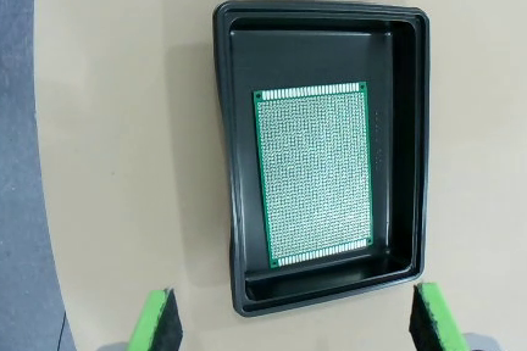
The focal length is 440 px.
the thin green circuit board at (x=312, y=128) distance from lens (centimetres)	28.8
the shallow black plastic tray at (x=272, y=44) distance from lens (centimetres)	27.0
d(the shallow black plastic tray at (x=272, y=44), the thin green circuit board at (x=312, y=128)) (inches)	2.4
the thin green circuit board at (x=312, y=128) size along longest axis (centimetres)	11.8
